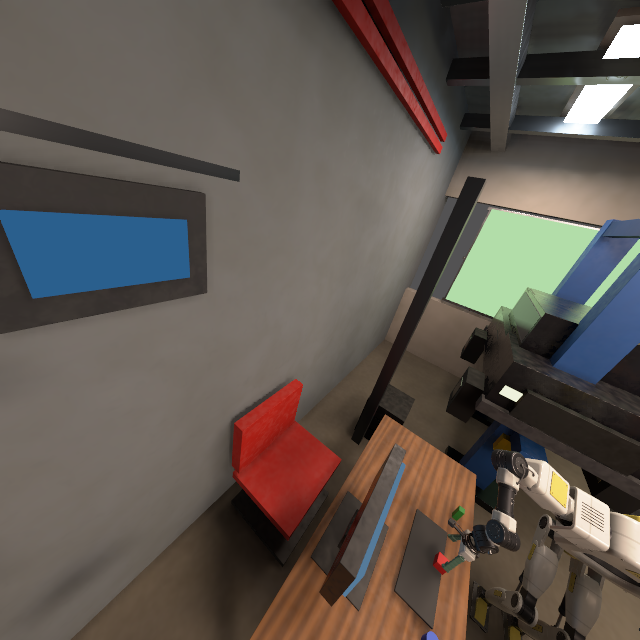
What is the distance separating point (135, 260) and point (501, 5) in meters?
1.973

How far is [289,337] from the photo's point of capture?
1.615 metres

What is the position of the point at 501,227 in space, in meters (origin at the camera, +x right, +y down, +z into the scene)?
(2.490, -1.269, 3.170)

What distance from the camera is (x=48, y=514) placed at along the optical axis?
2.677 ft

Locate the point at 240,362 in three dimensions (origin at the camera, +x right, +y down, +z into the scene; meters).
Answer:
(-0.448, 0.240, 1.303)

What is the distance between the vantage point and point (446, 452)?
256.7 centimetres

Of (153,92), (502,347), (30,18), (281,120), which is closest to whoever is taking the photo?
(30,18)

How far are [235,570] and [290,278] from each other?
6.306ft

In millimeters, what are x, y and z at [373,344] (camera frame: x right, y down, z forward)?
(923, 423, 3987)

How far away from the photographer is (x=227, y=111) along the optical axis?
2.349 feet

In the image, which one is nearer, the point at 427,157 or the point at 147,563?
the point at 147,563

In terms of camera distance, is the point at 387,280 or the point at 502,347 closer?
the point at 502,347

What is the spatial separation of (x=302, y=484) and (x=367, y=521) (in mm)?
863

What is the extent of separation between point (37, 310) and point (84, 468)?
666 mm

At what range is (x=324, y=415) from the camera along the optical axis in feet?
8.926

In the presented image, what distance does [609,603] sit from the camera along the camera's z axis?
1773mm

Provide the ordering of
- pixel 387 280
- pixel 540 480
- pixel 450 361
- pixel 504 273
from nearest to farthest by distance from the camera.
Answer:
1. pixel 540 480
2. pixel 387 280
3. pixel 504 273
4. pixel 450 361

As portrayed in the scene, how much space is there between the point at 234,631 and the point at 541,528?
1.894 metres

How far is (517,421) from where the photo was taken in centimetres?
169.0

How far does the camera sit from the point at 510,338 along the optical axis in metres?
2.007

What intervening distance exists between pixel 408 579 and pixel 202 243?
5.546 feet

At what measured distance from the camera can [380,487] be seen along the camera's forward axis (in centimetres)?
97.3
